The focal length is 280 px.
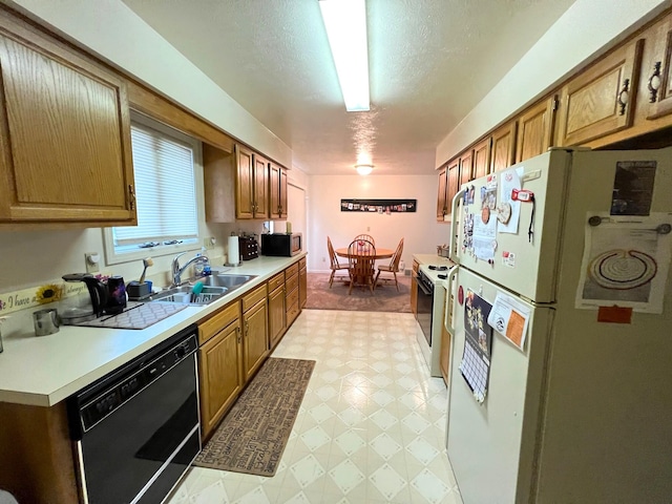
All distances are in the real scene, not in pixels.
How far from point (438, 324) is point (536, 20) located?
7.00ft

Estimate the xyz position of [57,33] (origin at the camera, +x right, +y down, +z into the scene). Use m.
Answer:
(-1.10, -0.87, 1.10)

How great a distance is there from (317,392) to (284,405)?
303 mm

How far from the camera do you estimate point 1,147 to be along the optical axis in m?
0.95

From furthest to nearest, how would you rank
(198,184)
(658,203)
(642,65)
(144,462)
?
(198,184)
(144,462)
(642,65)
(658,203)

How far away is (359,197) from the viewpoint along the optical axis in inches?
265

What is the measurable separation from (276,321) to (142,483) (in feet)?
6.01

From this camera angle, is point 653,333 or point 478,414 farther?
point 478,414

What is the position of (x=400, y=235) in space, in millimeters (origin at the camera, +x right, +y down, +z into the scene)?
(1565, -394, 6719)

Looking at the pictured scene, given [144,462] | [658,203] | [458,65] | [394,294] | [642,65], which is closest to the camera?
[658,203]

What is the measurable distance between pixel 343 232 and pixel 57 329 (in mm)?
5841

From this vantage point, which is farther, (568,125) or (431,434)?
(431,434)

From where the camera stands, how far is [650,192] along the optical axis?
80 centimetres

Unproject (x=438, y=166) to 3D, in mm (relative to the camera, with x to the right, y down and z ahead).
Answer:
(1437, -1201, 3891)

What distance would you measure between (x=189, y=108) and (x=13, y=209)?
3.96 feet

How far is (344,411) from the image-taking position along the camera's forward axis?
82.0 inches

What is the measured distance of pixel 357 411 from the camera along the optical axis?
2.09 m

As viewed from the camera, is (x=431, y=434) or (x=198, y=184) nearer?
(x=431, y=434)

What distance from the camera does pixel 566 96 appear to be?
139 centimetres

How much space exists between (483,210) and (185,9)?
1.72m

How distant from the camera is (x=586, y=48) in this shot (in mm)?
1202

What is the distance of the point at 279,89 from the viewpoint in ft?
7.16

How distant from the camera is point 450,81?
6.66 feet
